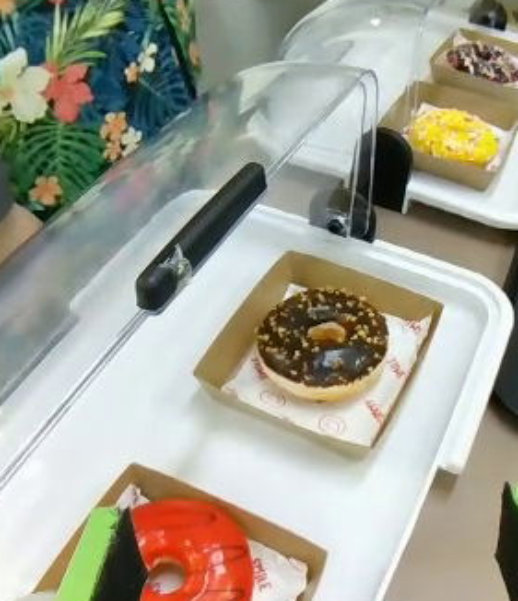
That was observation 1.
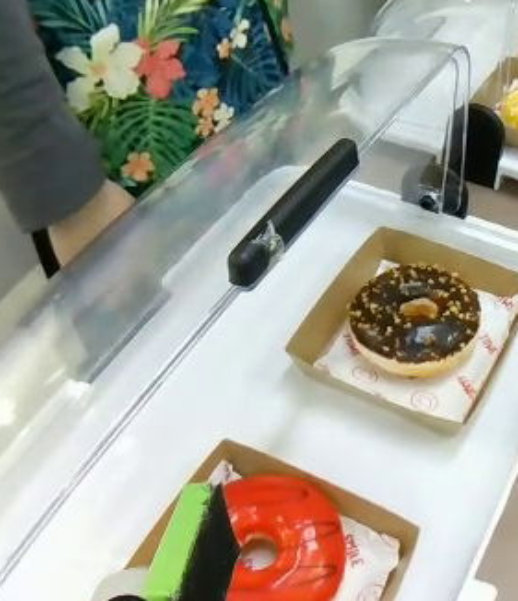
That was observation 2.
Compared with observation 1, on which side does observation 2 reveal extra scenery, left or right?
left

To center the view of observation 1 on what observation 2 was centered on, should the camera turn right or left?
left

